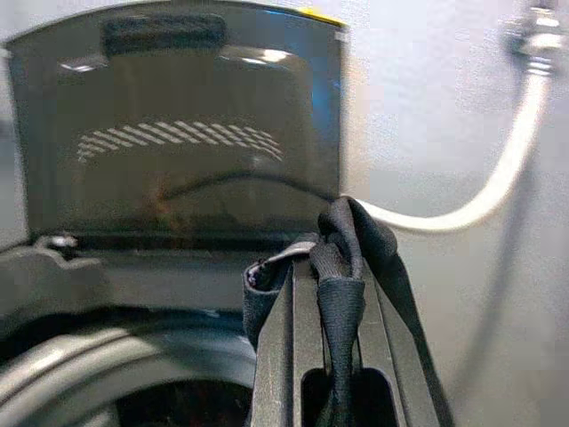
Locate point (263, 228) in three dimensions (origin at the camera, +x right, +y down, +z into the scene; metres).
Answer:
(-0.026, 0.023, 0.445)

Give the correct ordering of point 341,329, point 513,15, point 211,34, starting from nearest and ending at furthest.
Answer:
point 341,329 → point 211,34 → point 513,15

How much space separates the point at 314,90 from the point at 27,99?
365 mm

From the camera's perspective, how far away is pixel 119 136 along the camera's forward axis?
0.452 metres

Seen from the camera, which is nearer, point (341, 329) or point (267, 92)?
point (341, 329)

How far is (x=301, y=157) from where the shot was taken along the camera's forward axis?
1.411 ft

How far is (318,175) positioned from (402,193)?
202mm

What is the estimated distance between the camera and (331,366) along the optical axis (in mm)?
71

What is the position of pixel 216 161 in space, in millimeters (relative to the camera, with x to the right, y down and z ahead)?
(-84, -59, 445)

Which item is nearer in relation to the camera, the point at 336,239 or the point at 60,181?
the point at 336,239

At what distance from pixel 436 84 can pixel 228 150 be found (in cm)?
33.1

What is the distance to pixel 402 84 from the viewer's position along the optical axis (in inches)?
21.31

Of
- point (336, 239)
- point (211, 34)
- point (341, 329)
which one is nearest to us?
point (341, 329)

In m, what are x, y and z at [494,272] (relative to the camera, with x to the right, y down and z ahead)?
(0.341, 0.103, 0.582)

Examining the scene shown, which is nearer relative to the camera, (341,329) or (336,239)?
(341,329)

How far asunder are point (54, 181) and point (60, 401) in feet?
0.869

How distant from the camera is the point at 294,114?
1.383ft

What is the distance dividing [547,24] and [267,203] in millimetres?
469

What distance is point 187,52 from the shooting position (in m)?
0.418

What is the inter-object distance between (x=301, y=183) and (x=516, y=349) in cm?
48.7

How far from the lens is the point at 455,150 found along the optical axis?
55.2 centimetres

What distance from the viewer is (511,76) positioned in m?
0.519

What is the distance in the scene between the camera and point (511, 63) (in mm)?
518
